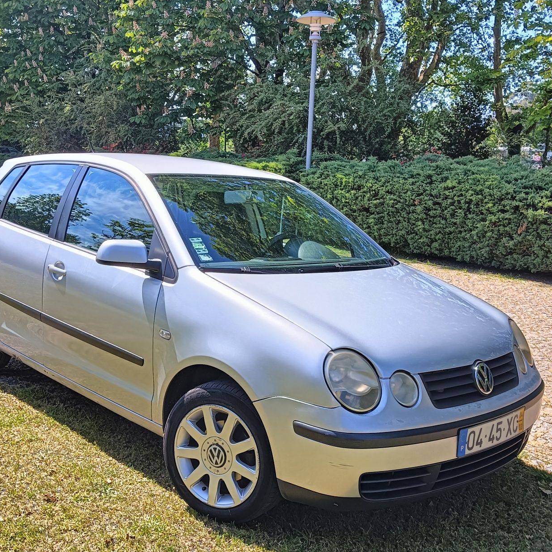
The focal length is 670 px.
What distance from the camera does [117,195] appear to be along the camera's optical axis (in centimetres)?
390

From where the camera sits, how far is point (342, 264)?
382 cm

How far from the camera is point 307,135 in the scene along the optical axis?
1474cm

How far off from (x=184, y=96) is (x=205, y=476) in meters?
16.0

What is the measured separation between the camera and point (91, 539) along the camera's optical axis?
2.95 metres

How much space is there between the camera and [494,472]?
324 cm

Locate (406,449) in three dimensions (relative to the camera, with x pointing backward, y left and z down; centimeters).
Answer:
(-271, -53, 70)

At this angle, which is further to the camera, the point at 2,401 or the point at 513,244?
the point at 513,244

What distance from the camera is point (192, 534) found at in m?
3.04

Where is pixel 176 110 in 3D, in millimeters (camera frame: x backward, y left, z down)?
(-18491, 2713, -4536)

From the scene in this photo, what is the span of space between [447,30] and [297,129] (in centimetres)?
527

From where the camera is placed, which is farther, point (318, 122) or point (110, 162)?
point (318, 122)

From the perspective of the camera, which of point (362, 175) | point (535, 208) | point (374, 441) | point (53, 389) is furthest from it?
point (362, 175)

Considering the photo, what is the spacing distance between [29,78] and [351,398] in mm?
22762

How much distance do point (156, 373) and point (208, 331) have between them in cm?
44

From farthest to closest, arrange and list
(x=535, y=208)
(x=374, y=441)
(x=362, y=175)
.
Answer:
(x=362, y=175) → (x=535, y=208) → (x=374, y=441)

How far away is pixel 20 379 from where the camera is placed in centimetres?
493

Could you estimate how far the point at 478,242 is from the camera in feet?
34.5

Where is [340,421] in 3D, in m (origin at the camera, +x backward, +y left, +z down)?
(-2.68, -0.26, 0.58)

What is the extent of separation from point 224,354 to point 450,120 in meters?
15.9

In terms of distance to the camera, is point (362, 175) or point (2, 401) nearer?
point (2, 401)

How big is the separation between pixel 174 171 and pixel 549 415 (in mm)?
3178

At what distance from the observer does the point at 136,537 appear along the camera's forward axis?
9.78 feet
